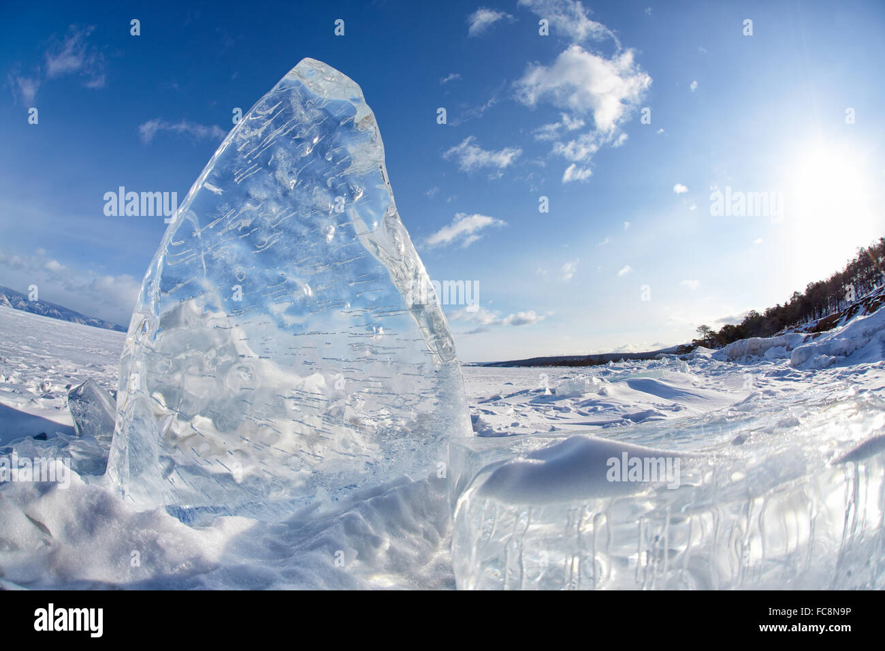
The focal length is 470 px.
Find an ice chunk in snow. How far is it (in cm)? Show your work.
Pixel: (285, 324)
Edges: (250, 512), (335, 69)
Size in pixels = √((335 - 250)² + (512 - 69)²) = 451 px
Actual size ≈ 80.0 cm
Distance from the camera = focal length × actual size / size in pixels = 470 × 80.0 / 451 = 83.4 cm
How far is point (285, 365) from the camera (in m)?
0.812
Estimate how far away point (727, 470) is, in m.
0.511
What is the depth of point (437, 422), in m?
0.876
